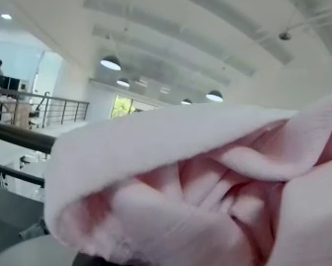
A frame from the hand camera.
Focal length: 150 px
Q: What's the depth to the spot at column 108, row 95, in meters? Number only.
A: 6.83
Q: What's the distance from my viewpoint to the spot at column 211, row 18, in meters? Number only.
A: 2.88
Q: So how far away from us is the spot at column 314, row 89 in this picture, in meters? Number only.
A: 2.23
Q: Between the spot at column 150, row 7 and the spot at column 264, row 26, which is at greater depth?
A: spot at column 150, row 7
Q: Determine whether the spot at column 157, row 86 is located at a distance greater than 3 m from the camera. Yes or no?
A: Yes
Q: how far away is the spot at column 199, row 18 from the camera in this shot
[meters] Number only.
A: 3.05
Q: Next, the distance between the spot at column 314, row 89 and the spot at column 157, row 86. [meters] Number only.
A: 5.75
